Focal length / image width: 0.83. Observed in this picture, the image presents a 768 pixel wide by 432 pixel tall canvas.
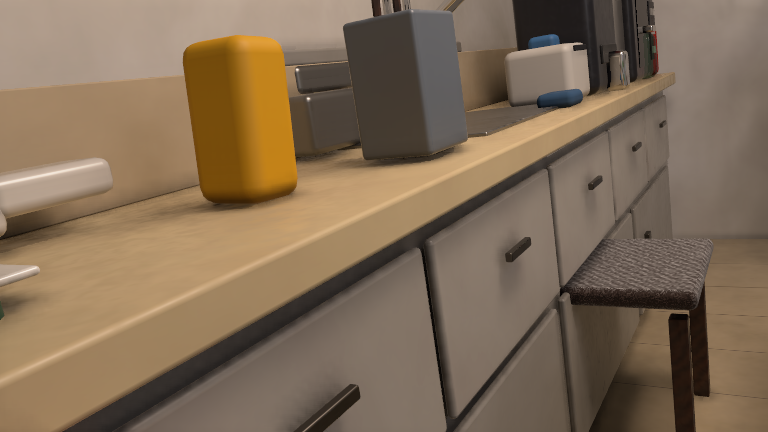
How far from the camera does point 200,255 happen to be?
2.309 ft

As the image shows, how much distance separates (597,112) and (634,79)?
3.728 feet

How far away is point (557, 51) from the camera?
215.2 cm

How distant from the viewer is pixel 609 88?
2.469 m

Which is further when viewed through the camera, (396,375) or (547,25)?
(547,25)

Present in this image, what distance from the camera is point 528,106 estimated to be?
218.6cm

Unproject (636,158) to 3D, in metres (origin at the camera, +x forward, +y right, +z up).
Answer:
(2.499, 0.988, 0.225)

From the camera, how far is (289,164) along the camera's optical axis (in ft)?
3.388

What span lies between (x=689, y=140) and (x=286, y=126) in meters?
3.057

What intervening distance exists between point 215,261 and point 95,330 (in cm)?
18.0

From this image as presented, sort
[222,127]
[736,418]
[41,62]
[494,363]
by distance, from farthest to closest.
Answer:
[736,418] > [41,62] > [494,363] > [222,127]

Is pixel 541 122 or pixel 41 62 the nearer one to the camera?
pixel 41 62

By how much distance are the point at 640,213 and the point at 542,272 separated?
1264 mm

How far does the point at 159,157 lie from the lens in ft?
4.322

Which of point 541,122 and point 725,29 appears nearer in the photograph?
point 541,122

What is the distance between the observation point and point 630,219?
7.828 ft

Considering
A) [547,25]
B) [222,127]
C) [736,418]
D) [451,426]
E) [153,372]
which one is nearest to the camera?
[153,372]

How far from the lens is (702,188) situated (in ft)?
11.470

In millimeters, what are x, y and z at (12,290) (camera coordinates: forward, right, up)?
(675, -393, -79)

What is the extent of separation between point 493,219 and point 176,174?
0.669m

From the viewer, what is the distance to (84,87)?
1.179 m

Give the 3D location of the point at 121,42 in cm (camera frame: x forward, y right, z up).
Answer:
(147.7, -60.7, 40.1)

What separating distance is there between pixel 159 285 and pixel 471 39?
2815 mm
